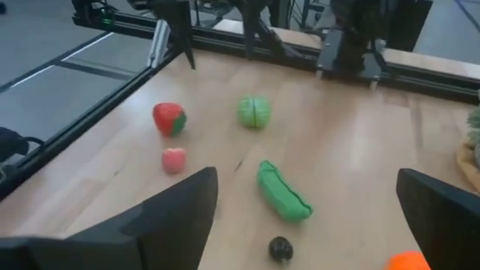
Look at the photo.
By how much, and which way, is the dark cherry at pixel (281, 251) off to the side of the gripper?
Left by 0.005 m
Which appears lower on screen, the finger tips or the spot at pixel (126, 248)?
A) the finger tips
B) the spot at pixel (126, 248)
B)
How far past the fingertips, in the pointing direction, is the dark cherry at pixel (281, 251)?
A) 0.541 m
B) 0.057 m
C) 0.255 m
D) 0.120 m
D)
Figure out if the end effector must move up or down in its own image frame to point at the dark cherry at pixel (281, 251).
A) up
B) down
B)
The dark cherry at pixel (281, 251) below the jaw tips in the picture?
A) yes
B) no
A)
